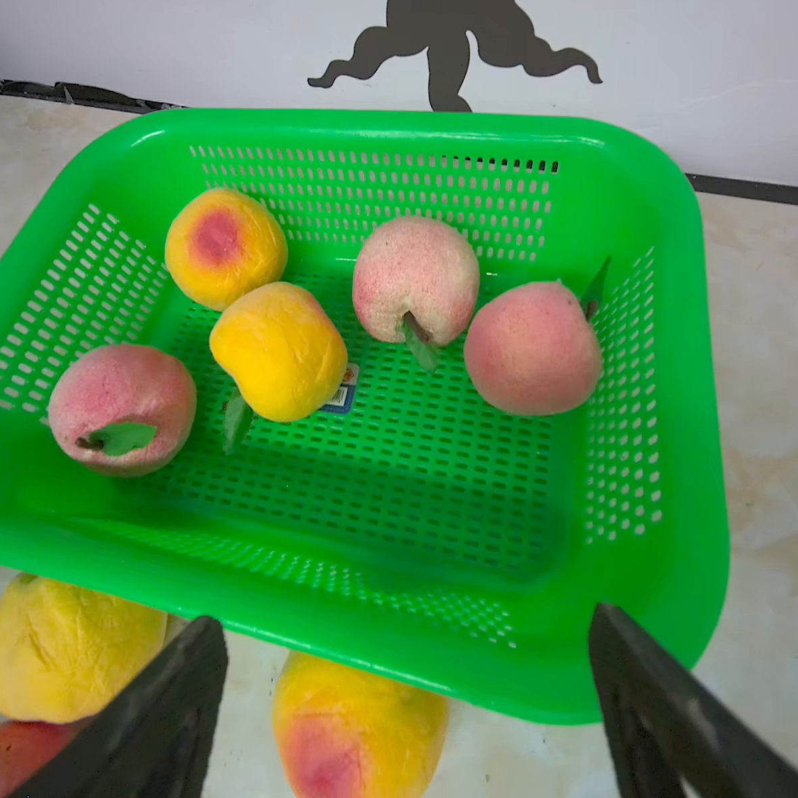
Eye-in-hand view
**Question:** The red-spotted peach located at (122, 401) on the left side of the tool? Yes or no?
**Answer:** yes

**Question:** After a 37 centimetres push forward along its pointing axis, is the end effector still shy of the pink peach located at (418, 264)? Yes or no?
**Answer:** no

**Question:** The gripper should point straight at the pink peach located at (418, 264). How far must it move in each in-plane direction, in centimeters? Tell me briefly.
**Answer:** 0.5 centimetres right and 2.8 centimetres up.

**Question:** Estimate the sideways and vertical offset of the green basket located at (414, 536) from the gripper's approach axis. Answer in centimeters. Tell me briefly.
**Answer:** You'd move 0.3 centimetres right and 10.6 centimetres down.

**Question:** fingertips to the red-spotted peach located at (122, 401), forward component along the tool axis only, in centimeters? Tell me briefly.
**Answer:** Estimated 15.5 centimetres.

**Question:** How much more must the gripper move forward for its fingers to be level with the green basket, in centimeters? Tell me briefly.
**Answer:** 13.8 centimetres from the fingertips.

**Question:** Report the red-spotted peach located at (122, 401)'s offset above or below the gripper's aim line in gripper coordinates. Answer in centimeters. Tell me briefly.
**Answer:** The gripper should go 3.3 centimetres down.

